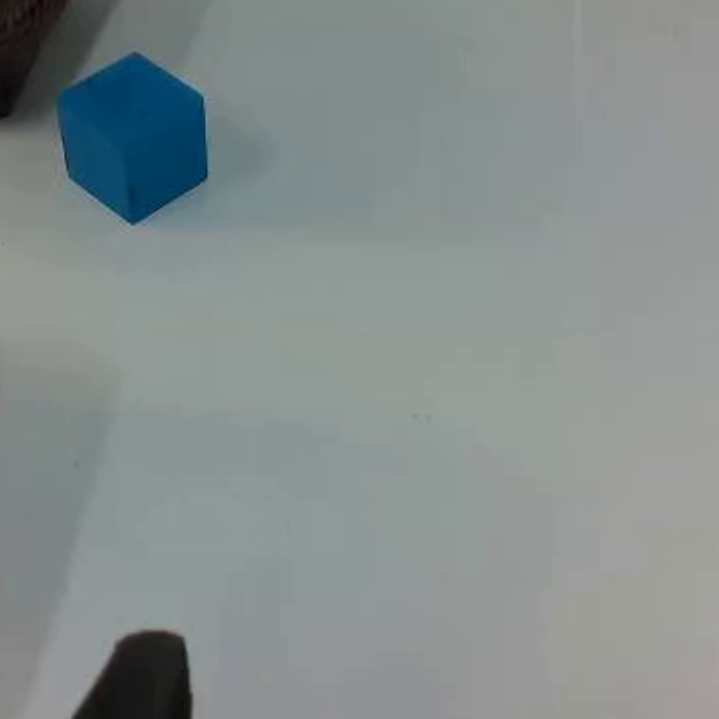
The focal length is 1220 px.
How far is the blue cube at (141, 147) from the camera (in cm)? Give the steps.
True size ~ 6.8 cm
Edge pixels: (100, 68), (170, 202)
Size in pixels = sqrt((170 - 100)**2 + (202 - 68)**2) = 151 px
Distance from the camera = focal length * true size / size in pixels = 1220 * 6.8 / 151 = 54.9 cm
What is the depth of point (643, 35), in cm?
66.5
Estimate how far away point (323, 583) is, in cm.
44.5
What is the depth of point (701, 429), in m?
0.488
